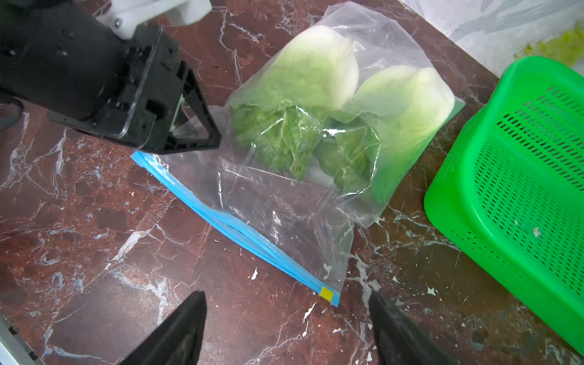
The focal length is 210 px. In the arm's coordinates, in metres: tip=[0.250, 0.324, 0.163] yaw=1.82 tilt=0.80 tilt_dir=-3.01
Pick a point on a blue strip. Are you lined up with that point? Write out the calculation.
Blue strip: at (228, 224)
Where the gripper would land if lowered vertically: (271, 275)
Error right in the image: about -0.052 m
Error up in the image: about 0.052 m
Image right, in the arm's axes = (cos(yaw), sin(yaw)) = (cos(1.82), sin(1.82)) = (-0.247, 0.969)
Image up, in the arm's axes = (-sin(yaw), cos(yaw)) = (-0.969, -0.247)
Move = error right * image right + error up * image up = -0.052 * (-0.247, 0.969) + 0.052 * (-0.969, -0.247) = (-0.038, -0.063) m
Goal = tip + move = (0.250, 0.324) + (-0.038, -0.063) = (0.212, 0.261) m
Length of the move = sqrt((-0.038)^2 + (-0.063)^2) = 0.074 m
Lined up (within 0.02 m)? 0.074 >= 0.02, so no
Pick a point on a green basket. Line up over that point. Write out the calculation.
Green basket: at (503, 200)
Where the gripper would land if lowered vertically: (271, 275)
Error right in the image: about 0.347 m
Error up in the image: about 0.097 m
Image right, in the arm's axes = (cos(yaw), sin(yaw)) = (cos(1.82), sin(1.82)) = (-0.247, 0.969)
Image up, in the arm's axes = (-sin(yaw), cos(yaw)) = (-0.969, -0.247)
Move = error right * image right + error up * image up = 0.347 * (-0.247, 0.969) + 0.097 * (-0.969, -0.247) = (-0.180, 0.312) m
Goal = tip + move = (0.250, 0.324) + (-0.180, 0.312) = (0.070, 0.636) m
Length of the move = sqrt((-0.180)^2 + 0.312^2) = 0.360 m
Lined up before the move (within 0.02 m)? 0.360 >= 0.02, so no
